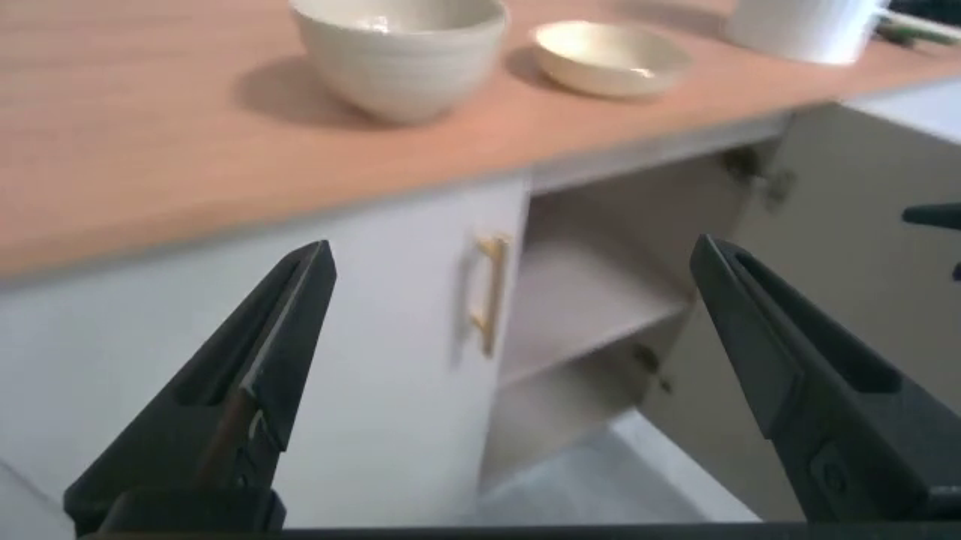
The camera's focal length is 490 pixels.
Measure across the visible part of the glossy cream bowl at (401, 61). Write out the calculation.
True span ≈ 12.2 cm
Edge pixels: (311, 61), (496, 61)
Span in the image = 496 - 311 = 185 px
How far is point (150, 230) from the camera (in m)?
0.233
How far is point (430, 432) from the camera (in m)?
0.571
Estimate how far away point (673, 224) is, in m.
0.774
